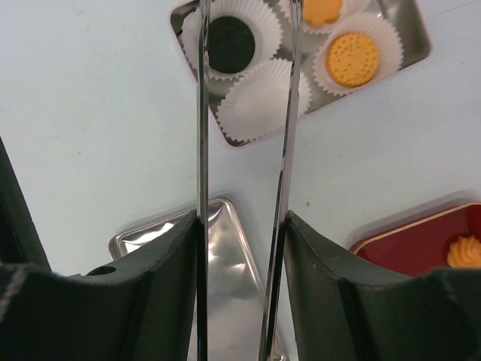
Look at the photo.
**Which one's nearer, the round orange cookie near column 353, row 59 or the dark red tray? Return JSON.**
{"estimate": "round orange cookie"}

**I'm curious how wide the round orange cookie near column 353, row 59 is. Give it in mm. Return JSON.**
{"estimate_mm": 49}

